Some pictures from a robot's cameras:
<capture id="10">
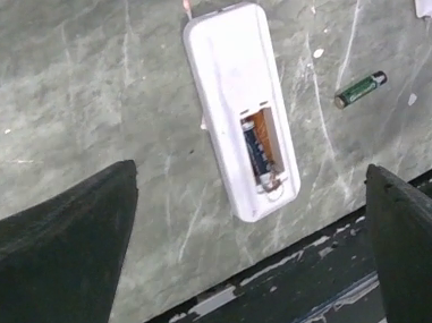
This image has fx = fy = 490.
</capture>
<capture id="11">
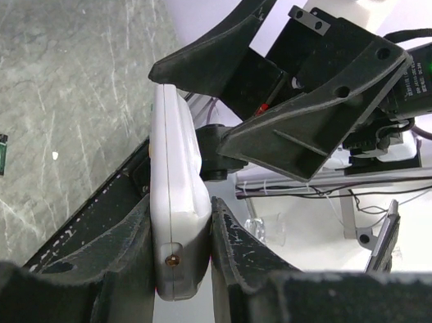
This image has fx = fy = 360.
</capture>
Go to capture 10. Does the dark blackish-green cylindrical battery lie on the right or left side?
Right.
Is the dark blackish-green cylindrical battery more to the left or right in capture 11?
Left.
